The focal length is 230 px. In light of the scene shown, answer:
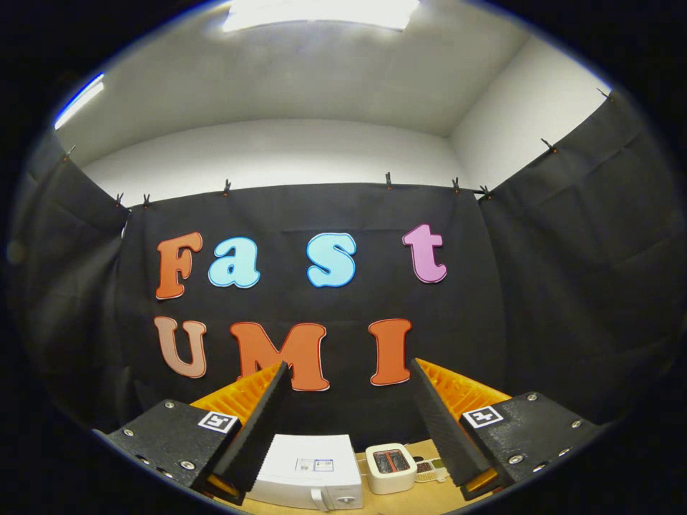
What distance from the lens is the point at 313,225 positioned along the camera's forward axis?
35.53 inches

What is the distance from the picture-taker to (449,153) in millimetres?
2269

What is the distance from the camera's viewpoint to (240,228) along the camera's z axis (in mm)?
889

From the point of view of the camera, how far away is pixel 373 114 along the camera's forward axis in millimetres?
2104

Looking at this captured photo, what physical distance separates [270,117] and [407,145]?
152.7cm

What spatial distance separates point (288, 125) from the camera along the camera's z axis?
2.049 meters

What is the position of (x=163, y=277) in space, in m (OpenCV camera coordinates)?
(-0.774, 0.090, 0.787)

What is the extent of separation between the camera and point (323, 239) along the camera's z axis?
2.874ft

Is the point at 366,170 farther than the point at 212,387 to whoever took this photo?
Yes

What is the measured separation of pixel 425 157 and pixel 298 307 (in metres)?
2.235

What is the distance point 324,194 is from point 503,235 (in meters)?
0.844

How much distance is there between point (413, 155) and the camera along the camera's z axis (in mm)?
2151

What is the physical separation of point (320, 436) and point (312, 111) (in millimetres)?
2893

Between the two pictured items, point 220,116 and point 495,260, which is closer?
point 495,260

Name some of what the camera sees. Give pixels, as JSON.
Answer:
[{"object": "table", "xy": [396, 504]}, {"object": "small white toaster-like appliance", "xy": [391, 468]}, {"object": "white microwave", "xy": [306, 472]}]

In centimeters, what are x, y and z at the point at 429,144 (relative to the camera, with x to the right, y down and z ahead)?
(97.9, -150.5, 226.9)

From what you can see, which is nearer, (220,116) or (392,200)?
(392,200)

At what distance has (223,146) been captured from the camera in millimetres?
1859
